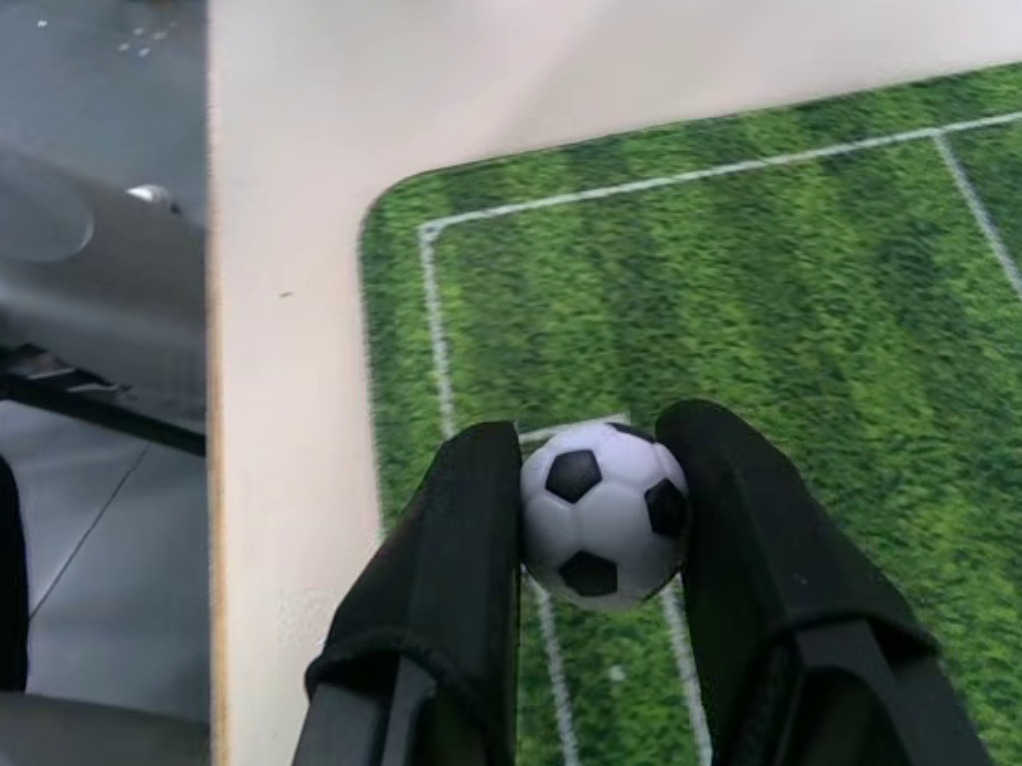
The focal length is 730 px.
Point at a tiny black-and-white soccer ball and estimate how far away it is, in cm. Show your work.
Position in the image: (601, 509)
Endpoints: (604, 419), (604, 610)
Size in the image = 610 - 419 = 191 px
True size ≈ 2.2 cm
Depth = focal length · true size / size in the image = 730 · 2.2 / 191 = 8.4 cm
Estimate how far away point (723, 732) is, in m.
0.07
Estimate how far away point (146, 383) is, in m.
0.38
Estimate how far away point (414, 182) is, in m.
0.16
